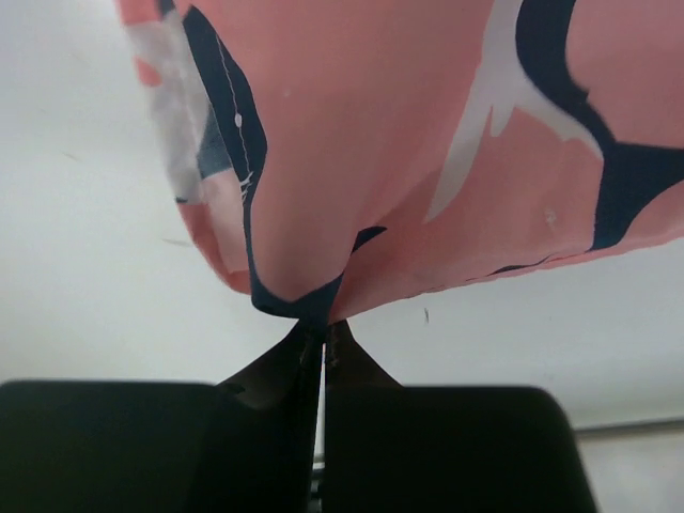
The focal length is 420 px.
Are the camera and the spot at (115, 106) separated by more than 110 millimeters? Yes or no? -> Yes.
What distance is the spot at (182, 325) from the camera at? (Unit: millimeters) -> 259 millimeters.
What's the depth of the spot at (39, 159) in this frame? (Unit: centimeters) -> Around 19.0 centimeters.
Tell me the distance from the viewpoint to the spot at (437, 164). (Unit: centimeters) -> Its depth is about 17.2 centimeters.
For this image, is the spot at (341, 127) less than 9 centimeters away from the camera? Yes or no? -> No.
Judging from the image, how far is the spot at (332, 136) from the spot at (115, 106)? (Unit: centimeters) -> Somewhere around 9.5 centimeters.
